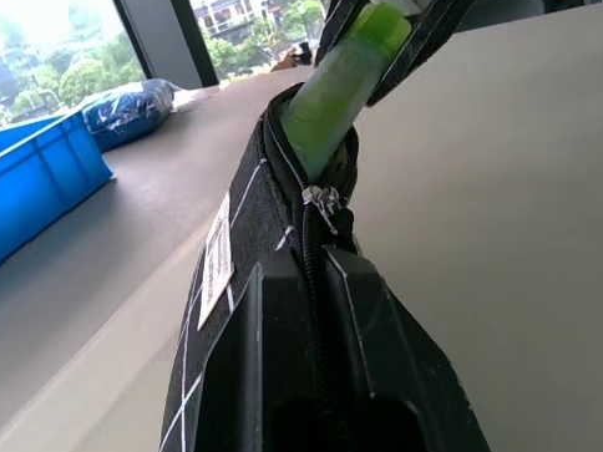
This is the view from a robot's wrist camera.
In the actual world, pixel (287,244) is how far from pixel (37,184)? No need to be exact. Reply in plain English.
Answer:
Roughly 17 inches.
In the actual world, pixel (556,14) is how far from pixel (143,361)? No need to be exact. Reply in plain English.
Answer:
Roughly 22 inches.
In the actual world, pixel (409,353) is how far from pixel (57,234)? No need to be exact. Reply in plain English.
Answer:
Roughly 18 inches.
